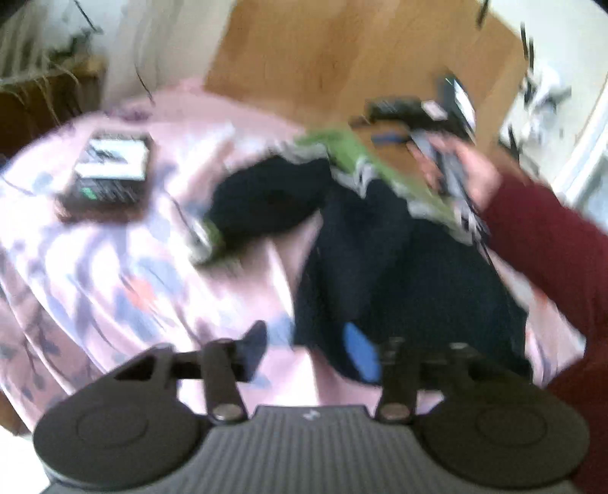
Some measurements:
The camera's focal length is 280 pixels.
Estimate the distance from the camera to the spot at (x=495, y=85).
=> Measured from the camera, the spot at (x=495, y=85) is 54.0 cm away.
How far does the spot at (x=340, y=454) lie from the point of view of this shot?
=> Relative to the camera, the spot at (x=340, y=454) sits at a depth of 4.5 cm.
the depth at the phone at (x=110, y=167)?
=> The phone at (x=110, y=167) appears at a camera distance of 20.5 cm.
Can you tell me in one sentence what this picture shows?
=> A dark long-sleeved garment with green and pale stripes near the top lies on a pink floral sheet, with a phone-like device to the left and a person's hand holding a gadget over it.
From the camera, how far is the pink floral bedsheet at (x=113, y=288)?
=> Looking through the camera, the pink floral bedsheet at (x=113, y=288) is about 15.6 cm away.
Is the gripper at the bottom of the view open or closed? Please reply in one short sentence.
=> The gripper is open.
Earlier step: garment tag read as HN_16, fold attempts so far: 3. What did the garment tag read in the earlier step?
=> HN_16
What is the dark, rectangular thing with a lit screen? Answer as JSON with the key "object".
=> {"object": "phone-like device"}
